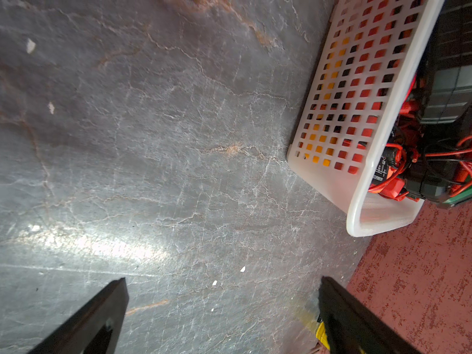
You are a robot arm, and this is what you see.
With the gripper as reference, the basket at column 347, row 91 sits to the right.
The approach-axis offset between the TCP and the basket at column 347, row 91 is 14.1 centimeters.
